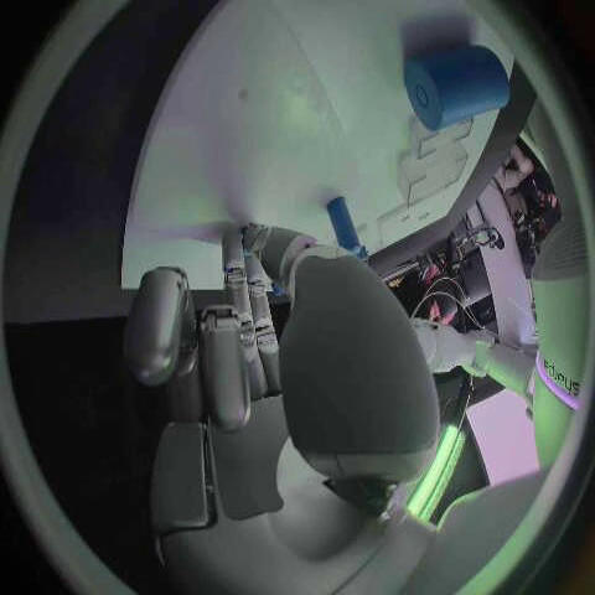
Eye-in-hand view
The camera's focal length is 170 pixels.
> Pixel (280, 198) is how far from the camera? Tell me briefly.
I'd say 11.4 cm.
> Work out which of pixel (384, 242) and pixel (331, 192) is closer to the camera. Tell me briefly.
Pixel (331, 192) sits closer.
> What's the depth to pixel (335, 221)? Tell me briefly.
About 12.1 cm from the camera.
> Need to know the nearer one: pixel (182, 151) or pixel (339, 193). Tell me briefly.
It's pixel (182, 151).
